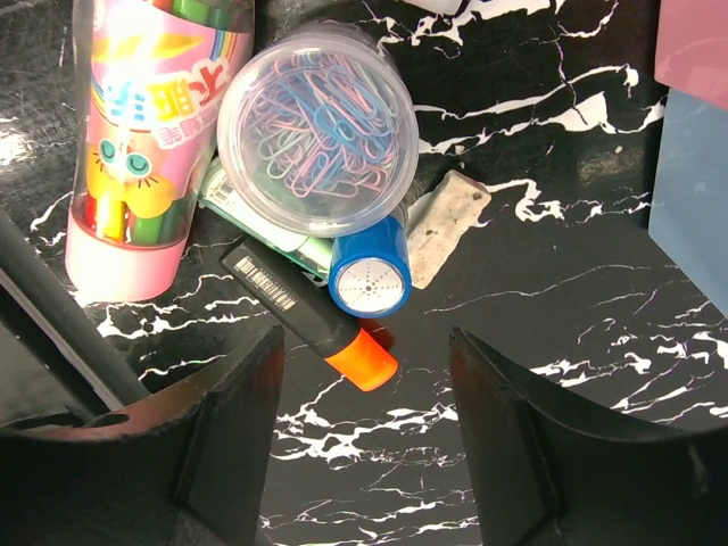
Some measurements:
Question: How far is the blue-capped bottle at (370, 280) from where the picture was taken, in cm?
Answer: 14.4 cm

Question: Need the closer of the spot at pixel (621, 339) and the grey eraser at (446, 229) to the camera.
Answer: the grey eraser at (446, 229)

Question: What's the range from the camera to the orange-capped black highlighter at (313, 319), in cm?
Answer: 21.6 cm

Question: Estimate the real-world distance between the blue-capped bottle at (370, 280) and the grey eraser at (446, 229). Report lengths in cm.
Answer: 6.3 cm

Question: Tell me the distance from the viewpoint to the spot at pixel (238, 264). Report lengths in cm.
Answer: 20.1 cm

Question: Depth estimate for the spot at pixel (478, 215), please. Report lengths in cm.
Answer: 19.1 cm

